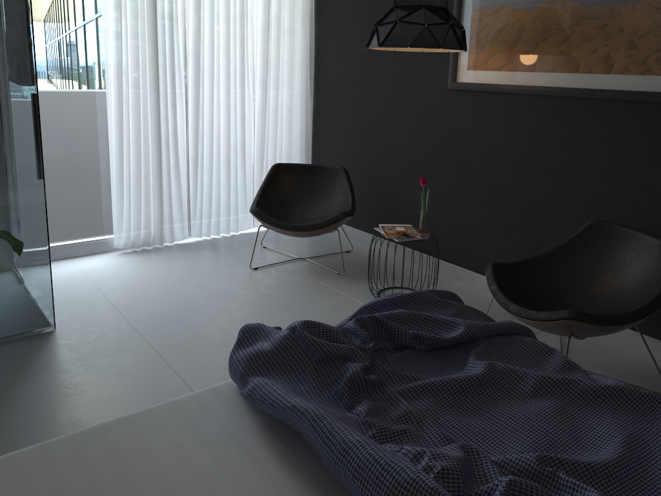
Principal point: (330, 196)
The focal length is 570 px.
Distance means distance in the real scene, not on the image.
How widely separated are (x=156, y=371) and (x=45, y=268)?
2.84 feet

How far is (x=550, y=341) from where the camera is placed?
3.18 meters

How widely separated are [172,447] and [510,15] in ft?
10.1

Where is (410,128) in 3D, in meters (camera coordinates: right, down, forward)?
(0.60, -0.51, 4.30)

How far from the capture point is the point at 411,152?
432cm

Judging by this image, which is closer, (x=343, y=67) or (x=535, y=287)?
(x=535, y=287)

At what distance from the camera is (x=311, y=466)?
1.47 m

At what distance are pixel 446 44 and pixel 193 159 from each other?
2.36 metres

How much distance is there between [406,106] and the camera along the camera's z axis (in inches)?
169

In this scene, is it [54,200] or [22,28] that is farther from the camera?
[54,200]

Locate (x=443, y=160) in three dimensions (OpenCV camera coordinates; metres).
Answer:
(0.81, -0.26, 4.07)

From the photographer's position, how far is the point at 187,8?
171 inches

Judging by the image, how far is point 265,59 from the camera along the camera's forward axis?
4809 millimetres

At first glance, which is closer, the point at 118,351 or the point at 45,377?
the point at 45,377

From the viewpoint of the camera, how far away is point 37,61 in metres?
3.93

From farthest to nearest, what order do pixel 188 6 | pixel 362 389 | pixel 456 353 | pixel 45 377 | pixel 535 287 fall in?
pixel 188 6
pixel 535 287
pixel 45 377
pixel 456 353
pixel 362 389

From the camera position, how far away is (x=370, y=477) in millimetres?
1205

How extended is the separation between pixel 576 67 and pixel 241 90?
2634 mm

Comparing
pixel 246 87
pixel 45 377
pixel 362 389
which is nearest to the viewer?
pixel 362 389

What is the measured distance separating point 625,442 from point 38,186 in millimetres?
2772

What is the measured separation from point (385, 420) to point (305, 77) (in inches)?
156

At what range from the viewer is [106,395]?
252cm

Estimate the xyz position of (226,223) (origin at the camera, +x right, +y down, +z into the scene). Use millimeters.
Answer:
(-900, 230, 4925)
